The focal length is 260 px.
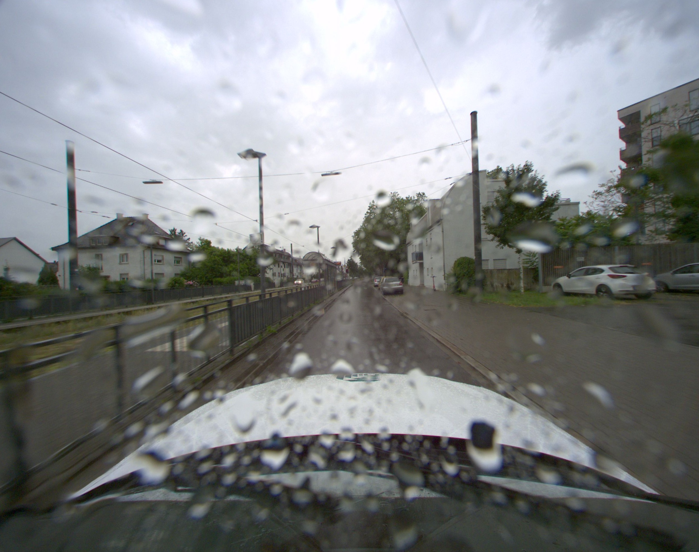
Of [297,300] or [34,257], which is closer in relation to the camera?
[297,300]

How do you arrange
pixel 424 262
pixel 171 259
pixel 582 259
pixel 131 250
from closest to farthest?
1. pixel 582 259
2. pixel 424 262
3. pixel 131 250
4. pixel 171 259

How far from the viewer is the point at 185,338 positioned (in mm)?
3313

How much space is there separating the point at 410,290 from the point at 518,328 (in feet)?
54.4

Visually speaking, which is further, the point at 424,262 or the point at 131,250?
the point at 131,250

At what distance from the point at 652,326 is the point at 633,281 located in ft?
20.1

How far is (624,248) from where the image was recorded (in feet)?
48.2

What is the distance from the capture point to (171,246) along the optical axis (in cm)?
4422

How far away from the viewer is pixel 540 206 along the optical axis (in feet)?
41.4

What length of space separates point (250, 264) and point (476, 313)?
1830 inches

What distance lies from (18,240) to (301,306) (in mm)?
85469

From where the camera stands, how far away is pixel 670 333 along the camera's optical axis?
5483 millimetres

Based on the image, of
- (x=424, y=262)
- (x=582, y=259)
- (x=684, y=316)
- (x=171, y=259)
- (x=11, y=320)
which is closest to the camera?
(x=684, y=316)

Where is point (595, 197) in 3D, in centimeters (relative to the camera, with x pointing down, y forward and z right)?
(-565, 1943, 1788)

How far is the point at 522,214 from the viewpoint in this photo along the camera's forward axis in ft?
41.0

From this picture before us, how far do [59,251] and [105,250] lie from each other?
22.8 ft

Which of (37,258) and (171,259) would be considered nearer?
(171,259)

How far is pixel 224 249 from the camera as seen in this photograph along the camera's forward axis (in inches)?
1804

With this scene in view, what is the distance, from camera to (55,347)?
21.8ft

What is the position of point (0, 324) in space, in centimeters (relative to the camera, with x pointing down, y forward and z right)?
(176, 937, -1269)

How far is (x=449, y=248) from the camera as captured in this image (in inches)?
807

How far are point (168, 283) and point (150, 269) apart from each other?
17281 mm

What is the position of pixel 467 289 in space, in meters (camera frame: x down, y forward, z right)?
(0.91, 16.55, 7.17)
